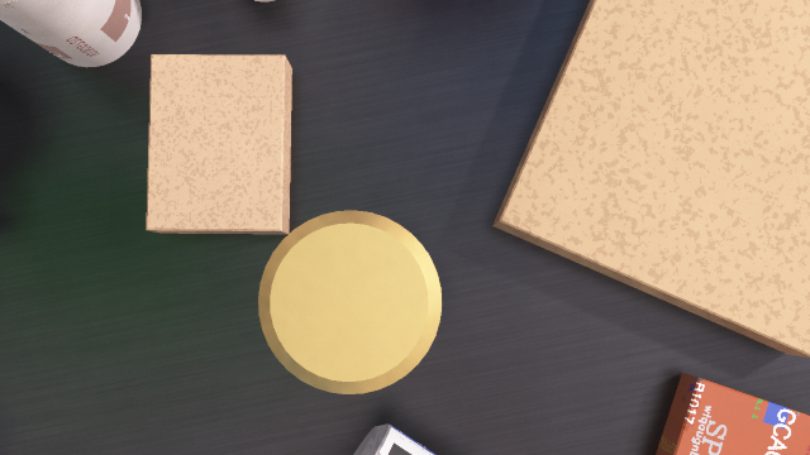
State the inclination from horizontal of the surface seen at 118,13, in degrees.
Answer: 90
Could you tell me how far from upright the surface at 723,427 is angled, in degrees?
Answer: 90
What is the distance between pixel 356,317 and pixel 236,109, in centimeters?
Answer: 14.9
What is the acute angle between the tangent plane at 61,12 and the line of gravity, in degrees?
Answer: 0
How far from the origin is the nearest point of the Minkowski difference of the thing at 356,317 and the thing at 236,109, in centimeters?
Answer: 1.8
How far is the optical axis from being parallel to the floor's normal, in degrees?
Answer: 4
